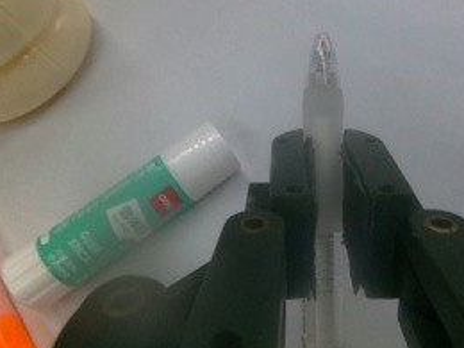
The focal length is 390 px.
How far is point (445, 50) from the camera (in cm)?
20.1
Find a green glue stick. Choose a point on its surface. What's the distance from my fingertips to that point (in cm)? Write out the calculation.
Where the fingertips would meet: at (319, 161), depth ≈ 11.2 cm
Green glue stick: at (161, 188), depth ≈ 15.4 cm
Ahead = object depth − fingertip depth = 15.4 − 11.2 = 4.2 cm
Right of the fingertips ≈ -5.9 cm
Down from the fingertips ≈ 1.3 cm
Distance = √(ahead² + right² + down²) = √(4.2² + (-5.9)² + 1.3²) = 7.4 cm
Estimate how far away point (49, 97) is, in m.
0.201
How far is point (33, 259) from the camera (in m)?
0.144
